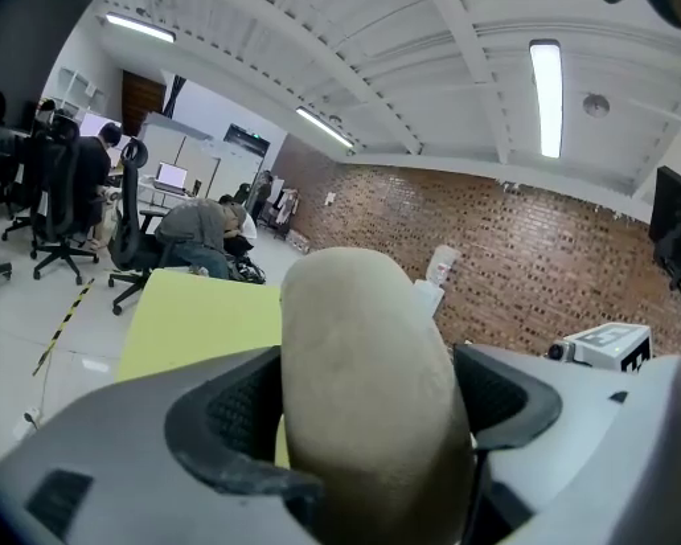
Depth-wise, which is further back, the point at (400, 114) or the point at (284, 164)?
the point at (284, 164)
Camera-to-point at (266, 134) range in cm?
642 cm
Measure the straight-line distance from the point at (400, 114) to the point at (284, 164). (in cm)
601 cm
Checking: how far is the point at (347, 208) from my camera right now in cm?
401 cm
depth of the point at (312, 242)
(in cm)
471 cm
